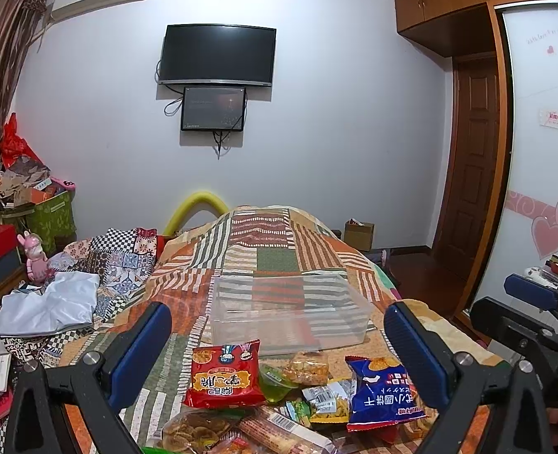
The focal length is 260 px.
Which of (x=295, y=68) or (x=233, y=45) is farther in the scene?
(x=295, y=68)

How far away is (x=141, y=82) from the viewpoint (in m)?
1.31

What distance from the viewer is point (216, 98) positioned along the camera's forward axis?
1.41 meters

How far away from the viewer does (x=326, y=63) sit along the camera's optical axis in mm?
1556

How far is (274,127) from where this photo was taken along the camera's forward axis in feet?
5.36

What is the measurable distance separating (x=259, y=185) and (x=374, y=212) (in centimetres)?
100.0

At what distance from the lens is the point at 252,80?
143.5 centimetres

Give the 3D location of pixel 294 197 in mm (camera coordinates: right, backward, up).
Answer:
(111, -1830, 216)

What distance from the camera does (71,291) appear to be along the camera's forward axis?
0.63 metres

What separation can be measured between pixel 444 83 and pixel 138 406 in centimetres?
291.0

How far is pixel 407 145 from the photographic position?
6.306 feet

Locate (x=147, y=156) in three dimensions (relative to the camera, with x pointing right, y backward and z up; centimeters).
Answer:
(-87.2, -148.4, 46.7)

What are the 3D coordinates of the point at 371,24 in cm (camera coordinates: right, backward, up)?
(75.4, -150.0, 166.2)

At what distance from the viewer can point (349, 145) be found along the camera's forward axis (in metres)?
1.80

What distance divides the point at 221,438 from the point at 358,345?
271mm

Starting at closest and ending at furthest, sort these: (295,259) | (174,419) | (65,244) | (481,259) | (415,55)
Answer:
(174,419)
(295,259)
(65,244)
(481,259)
(415,55)

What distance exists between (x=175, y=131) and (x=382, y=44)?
176.0 centimetres

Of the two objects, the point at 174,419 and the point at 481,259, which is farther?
the point at 481,259

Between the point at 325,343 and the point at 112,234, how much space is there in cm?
103.1

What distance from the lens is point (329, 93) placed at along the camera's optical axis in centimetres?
163.8

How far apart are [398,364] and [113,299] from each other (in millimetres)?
801

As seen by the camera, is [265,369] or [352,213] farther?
[352,213]

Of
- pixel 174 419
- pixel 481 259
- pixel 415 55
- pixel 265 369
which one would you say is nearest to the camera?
pixel 174 419
